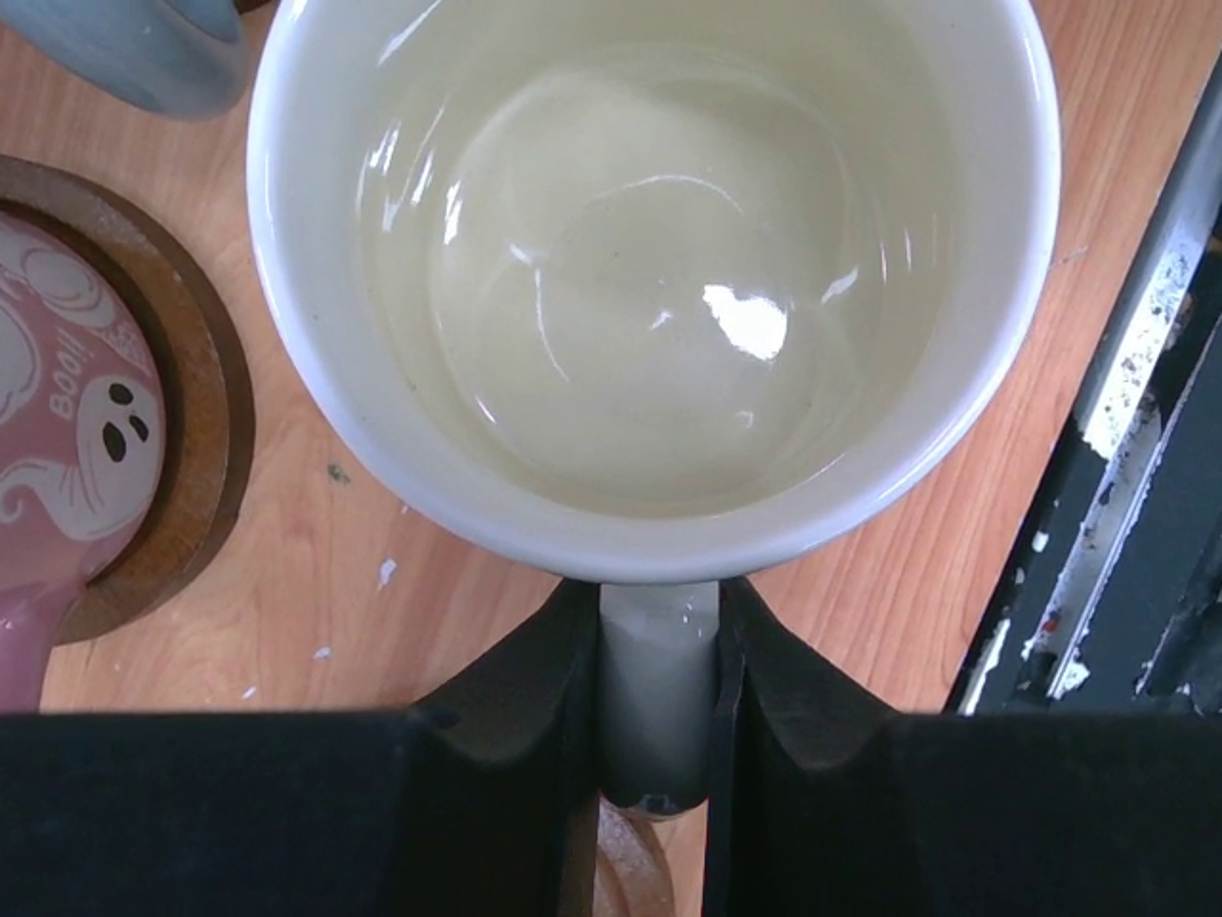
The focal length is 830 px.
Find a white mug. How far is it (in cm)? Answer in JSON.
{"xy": [739, 172], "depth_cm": 13.3}
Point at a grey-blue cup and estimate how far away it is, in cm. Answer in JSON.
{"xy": [161, 48], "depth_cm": 12.0}
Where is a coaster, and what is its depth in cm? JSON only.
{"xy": [100, 224], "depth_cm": 17.4}
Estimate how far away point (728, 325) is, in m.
0.136
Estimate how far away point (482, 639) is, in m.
0.197
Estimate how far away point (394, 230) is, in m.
0.112
